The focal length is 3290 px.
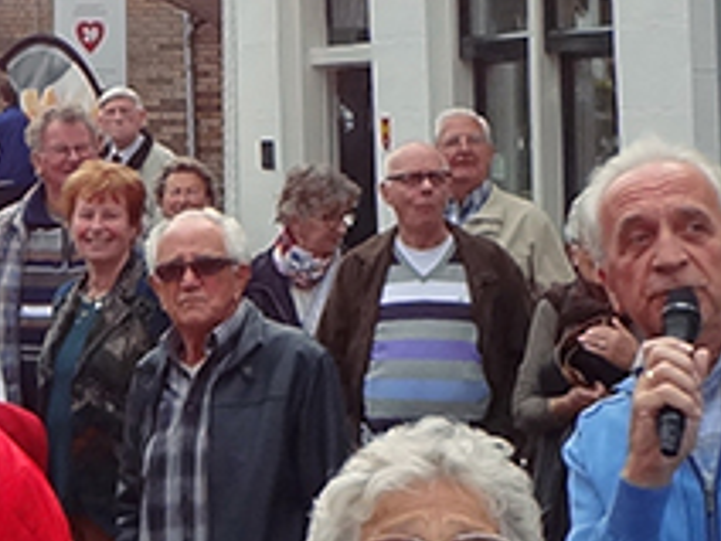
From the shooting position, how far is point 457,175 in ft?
34.9

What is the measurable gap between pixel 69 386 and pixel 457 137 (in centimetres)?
222

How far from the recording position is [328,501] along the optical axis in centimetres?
386

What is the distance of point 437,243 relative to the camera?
29.6 ft

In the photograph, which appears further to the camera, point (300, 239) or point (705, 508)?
point (300, 239)

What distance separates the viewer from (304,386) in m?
7.25

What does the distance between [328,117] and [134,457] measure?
7.28m

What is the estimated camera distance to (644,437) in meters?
4.32

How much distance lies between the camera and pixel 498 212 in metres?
10.6

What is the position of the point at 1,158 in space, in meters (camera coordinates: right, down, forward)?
(-2.36, -0.74, 21.55)

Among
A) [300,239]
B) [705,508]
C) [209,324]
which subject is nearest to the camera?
[705,508]

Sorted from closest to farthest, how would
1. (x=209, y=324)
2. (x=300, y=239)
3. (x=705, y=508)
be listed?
(x=705, y=508), (x=209, y=324), (x=300, y=239)

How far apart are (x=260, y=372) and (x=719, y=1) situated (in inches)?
121

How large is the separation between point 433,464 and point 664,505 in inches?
35.6

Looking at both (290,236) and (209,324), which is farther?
(290,236)

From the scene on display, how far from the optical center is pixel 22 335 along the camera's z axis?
10.8 m

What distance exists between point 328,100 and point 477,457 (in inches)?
439

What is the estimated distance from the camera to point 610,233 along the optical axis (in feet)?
15.8

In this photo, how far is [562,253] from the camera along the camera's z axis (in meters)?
10.7

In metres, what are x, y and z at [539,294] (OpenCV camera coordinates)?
(0.49, 0.07, 9.25)

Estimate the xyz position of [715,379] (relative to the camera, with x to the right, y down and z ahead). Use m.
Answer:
(0.50, 0.15, 4.72)

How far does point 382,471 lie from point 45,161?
8.04 metres
